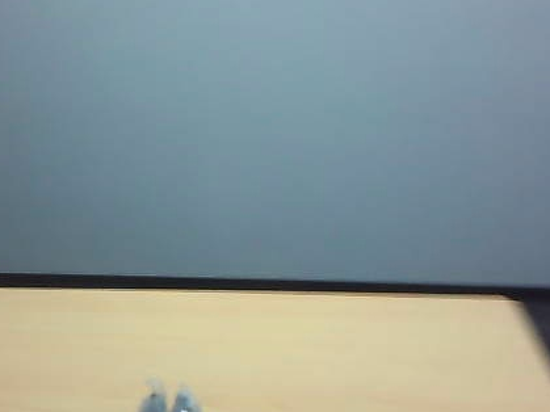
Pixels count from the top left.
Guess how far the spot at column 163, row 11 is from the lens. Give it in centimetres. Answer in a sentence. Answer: The distance between the lens and the spot at column 163, row 11 is 159.0 cm.
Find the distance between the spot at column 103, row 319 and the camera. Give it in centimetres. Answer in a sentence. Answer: The z-distance from the camera to the spot at column 103, row 319 is 73.9 cm.
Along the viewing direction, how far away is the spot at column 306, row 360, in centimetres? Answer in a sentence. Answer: The range from the camera to the spot at column 306, row 360 is 66.4 cm.
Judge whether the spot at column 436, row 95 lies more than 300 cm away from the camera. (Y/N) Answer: N
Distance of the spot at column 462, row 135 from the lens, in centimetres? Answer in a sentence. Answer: The distance from the camera to the spot at column 462, row 135 is 173.7 cm.
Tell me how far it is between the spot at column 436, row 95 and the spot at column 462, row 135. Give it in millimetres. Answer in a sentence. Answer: The spot at column 462, row 135 lies at a distance from the spot at column 436, row 95 of about 148 mm.
